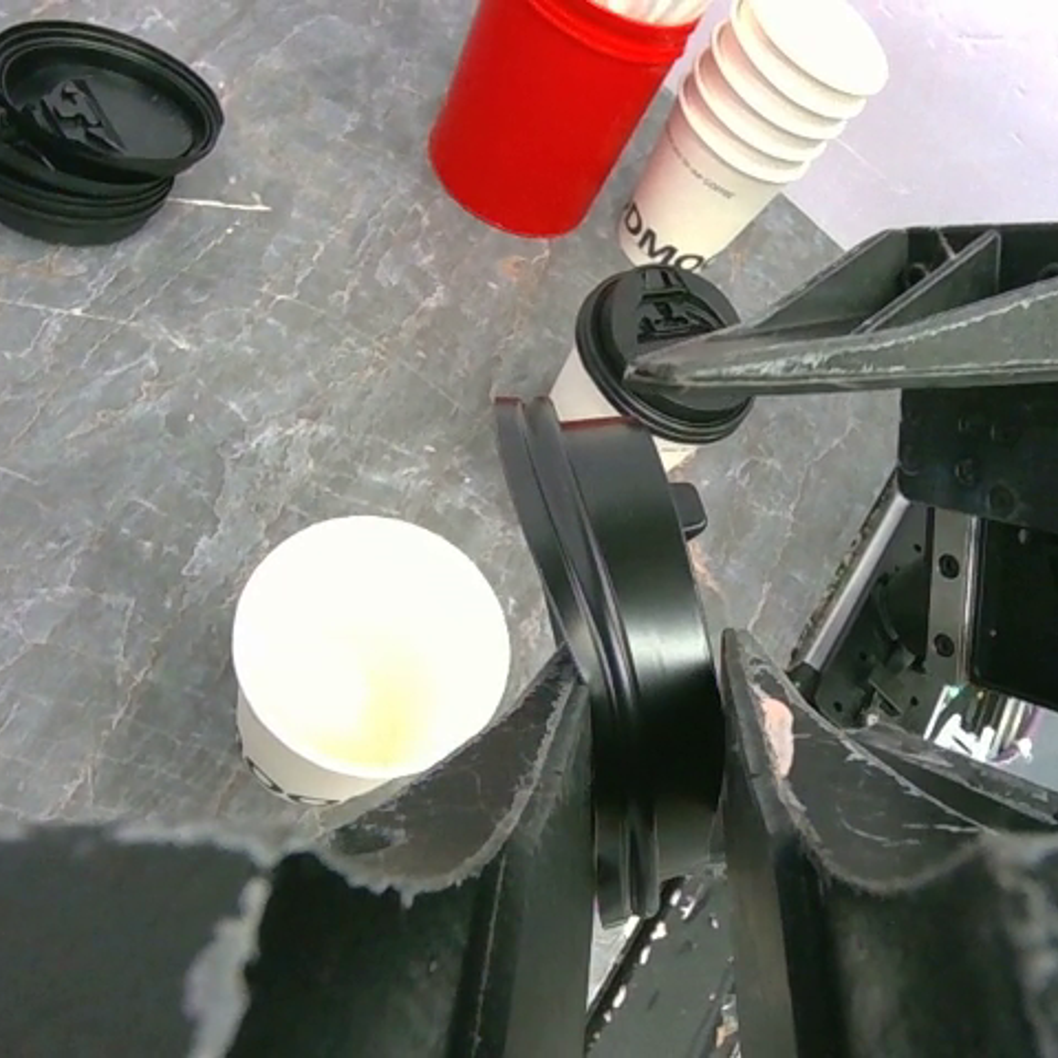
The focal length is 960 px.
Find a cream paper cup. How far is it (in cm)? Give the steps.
Location: (366, 611)
Edge pixels: (234, 664), (507, 653)
Apparent size = √((507 - 234)² + (664 - 653)²) = 273 px
True size ≈ 8.6 cm
Distance = focal length × true size / apparent size = 960 × 8.6 / 273 = 30.2 cm
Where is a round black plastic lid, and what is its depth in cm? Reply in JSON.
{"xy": [115, 109], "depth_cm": 43.6}
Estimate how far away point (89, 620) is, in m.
0.372
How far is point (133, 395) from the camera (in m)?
0.421
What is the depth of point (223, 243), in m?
0.478
